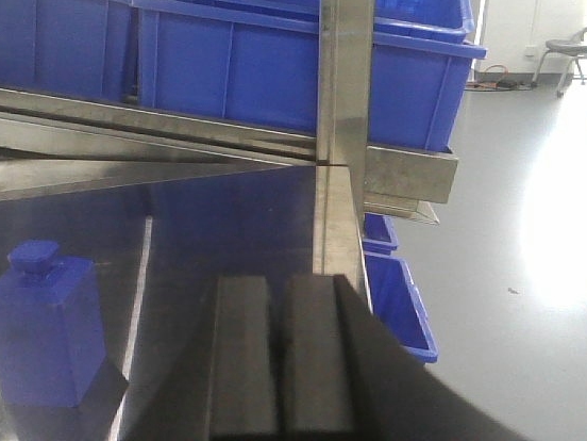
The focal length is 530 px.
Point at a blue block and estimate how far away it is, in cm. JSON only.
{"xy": [40, 315], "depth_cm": 27.6}
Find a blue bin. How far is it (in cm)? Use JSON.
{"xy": [396, 296], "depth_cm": 122.3}
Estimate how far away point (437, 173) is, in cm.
71.3
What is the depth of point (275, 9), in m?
0.694
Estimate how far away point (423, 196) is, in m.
0.724
